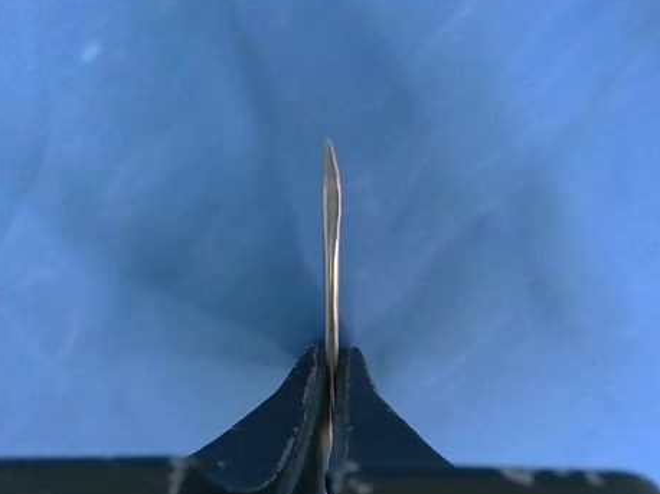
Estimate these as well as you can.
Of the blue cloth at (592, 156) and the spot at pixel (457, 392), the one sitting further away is the spot at pixel (457, 392).
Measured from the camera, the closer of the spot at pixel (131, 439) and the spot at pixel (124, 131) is the spot at pixel (124, 131).
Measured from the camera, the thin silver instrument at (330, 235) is 0.132 m away.
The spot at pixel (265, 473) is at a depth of 0.068 m.
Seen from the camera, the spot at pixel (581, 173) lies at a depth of 0.133 m.
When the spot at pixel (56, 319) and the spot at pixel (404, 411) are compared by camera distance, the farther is the spot at pixel (404, 411).
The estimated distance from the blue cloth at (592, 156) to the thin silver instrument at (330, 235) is 0.064 m.
